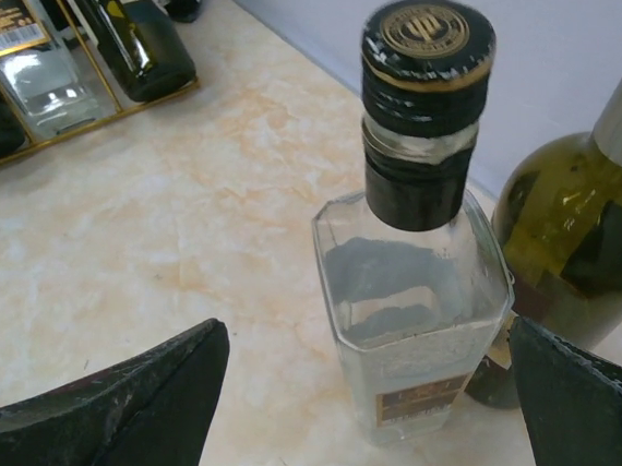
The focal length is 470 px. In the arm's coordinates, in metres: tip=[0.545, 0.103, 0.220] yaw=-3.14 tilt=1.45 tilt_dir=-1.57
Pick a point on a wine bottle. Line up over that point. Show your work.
Wine bottle: pixel (595, 240)
Where the gripper would land: (368, 346)
Gap right in the picture ≈ 0.079 m
Gap up in the picture ≈ 0.034 m
Picture right, in the arm's axes = (cos(yaw), sin(yaw)) = (cos(-3.14), sin(-3.14)) = (-1.000, -0.002)
Picture up, in the arm's axes = (-sin(yaw), cos(yaw)) = (0.002, -1.000)
Move = gap right * picture right + gap up * picture up = 0.079 * (-1.000, -0.002) + 0.034 * (0.002, -1.000) = (-0.079, -0.034) m
Target = tip + move = (0.545, 0.103) + (-0.079, -0.034) = (0.466, 0.069) m
Distance to move = sqrt((-0.079)^2 + (-0.034)^2) = 0.086 m
Lined up before the move (within 0.02 m)? 0.086 >= 0.02, so no
